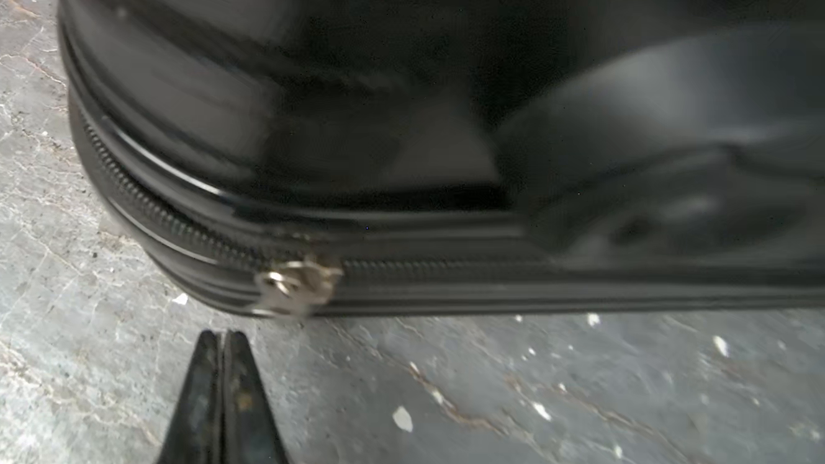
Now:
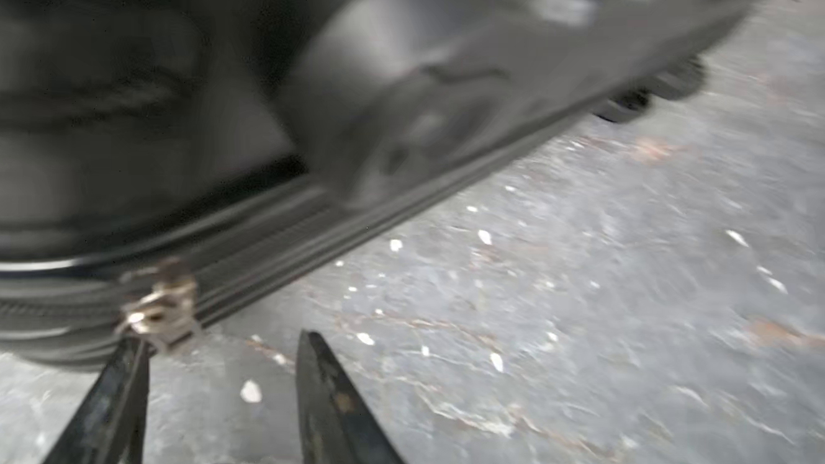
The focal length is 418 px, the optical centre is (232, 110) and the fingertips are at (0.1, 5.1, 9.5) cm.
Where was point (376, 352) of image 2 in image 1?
[554, 431]
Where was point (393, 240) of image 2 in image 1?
[591, 314]
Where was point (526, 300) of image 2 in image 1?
[774, 442]
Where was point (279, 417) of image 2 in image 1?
[431, 456]
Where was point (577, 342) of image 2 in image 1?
out of view
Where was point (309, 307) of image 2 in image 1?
[477, 354]
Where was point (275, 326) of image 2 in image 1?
[437, 361]
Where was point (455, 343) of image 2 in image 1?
[661, 457]
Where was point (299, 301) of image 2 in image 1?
[466, 344]
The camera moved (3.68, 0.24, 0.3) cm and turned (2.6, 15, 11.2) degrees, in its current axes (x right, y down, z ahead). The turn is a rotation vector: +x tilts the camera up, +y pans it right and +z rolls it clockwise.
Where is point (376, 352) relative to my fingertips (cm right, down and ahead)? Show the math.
Same point in image 1: (554, 431)
Lens distortion: small
Corrected for the turn = (554, 431) rotated by (-2.6, -15, -11.2) degrees = (460, 357)
Disparity in x = 460 - 376 = 84 px
Pixels from centre = 460 - 232 = 228 px
Depth = (focal length * move right - pixels from centre * move ahead) / disparity = (418 * 3.68 - 228 * 0.3) / 84 = (1538.24 - 68.4) / 84 = 1469.84 / 84 = 17.5 cm
Right of the camera ≈ 6.1 cm
Down from the camera ≈ 9.5 cm
Offset = (right, down, depth) - fingertips = (6.1, 9.5, 17.5) - (0.1, 5.1, 9.5) = (6.0, 4.4, 8.0) cm
Between the fingers? no
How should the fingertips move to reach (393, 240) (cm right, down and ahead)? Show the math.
Same point in image 1: (591, 314)
Lens distortion: small
Corrected for the turn = (591, 314) rotated by (-2.6, -15, -11.2) degrees = (465, 248)
Disparity in x = 465 - 393 = 72 px
Pixels from centre = 465 - 232 = 233 px
Depth = (focal length * move right - pixels from centre * move ahead) / disparity = (418 * 3.68 - 233 * 0.3) / 72 = (1538.24 - 69.9) / 72 = 1468.34 / 72 = 20.4 cm
Right of the camera ≈ 7.9 cm
Down from the camera ≈ 5.9 cm
Offset = (right, down, depth) - fingertips = (7.9, 5.9, 20.4) - (0.1, 5.1, 9.5) = (7.8, 0.8, 10.9) cm
Between the fingers? no
